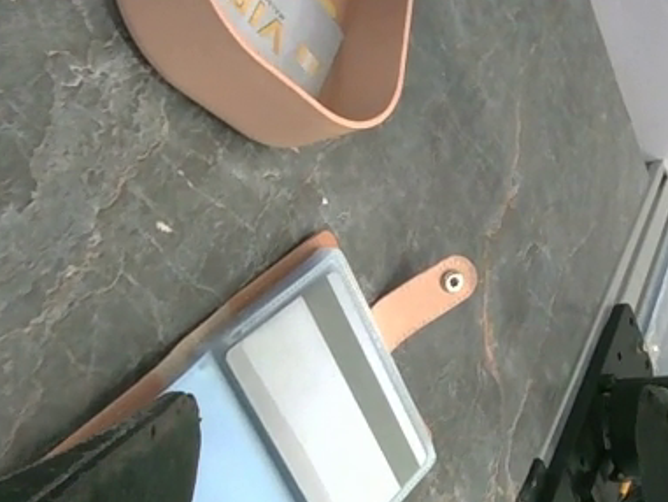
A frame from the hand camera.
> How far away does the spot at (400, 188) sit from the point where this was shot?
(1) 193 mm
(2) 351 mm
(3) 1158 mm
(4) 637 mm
(2)
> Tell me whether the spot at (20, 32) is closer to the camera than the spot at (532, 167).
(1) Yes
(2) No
(1)
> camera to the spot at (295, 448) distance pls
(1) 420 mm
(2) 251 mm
(2)
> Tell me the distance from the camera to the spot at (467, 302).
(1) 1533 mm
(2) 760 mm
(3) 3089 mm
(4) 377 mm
(4)
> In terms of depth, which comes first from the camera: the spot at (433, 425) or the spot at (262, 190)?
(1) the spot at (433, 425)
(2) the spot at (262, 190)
(2)
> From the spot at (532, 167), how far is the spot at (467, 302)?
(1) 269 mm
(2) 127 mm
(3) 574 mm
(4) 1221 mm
(2)
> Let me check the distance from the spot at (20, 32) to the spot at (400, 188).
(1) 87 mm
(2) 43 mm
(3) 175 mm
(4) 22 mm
(3)
